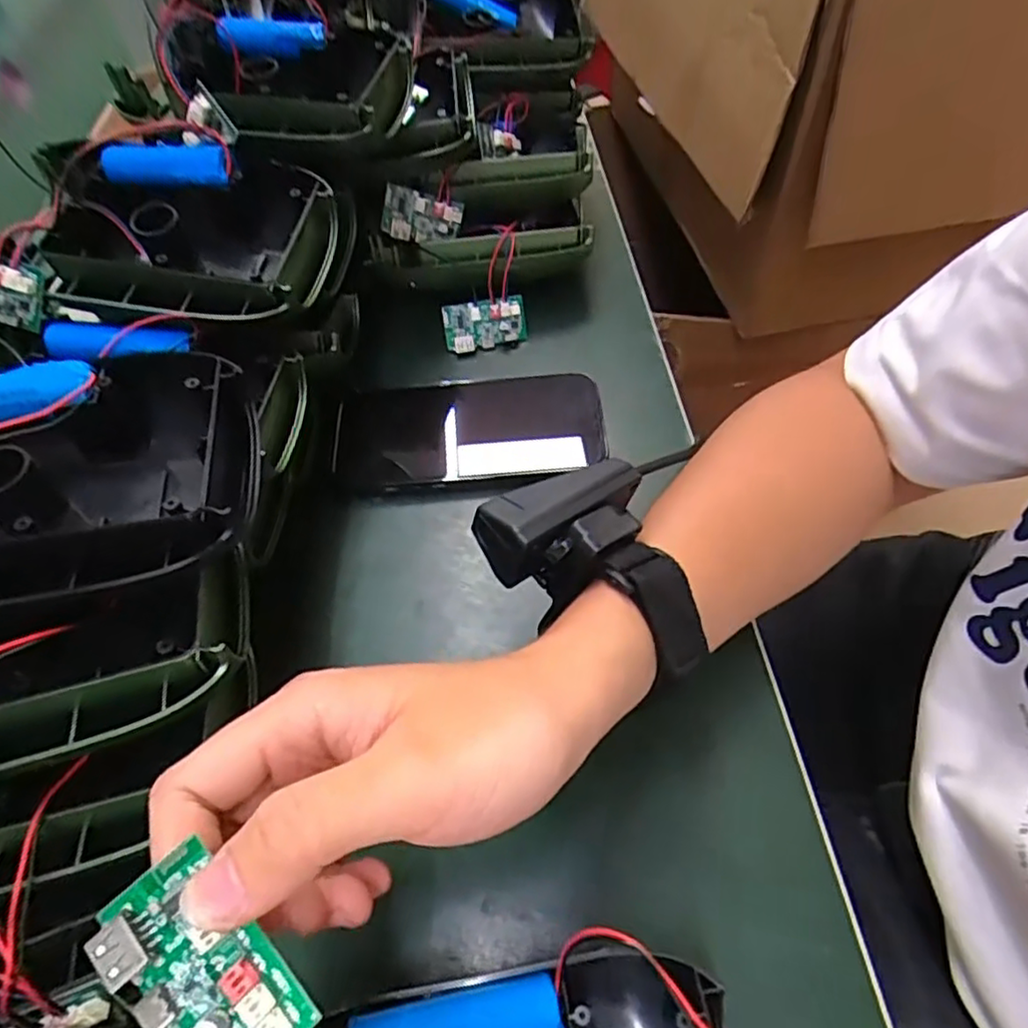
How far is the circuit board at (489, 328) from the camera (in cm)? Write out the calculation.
Opposite edges: (443, 333), (525, 321)
Real size ≈ 5.7 cm
Size in pixels = √((525 - 443)² + (333 - 321)²) = 83 px
Focal length ≈ 650 px
Depth = focal length · real size / size in pixels = 650 · 5.7 / 83 = 44.6 cm
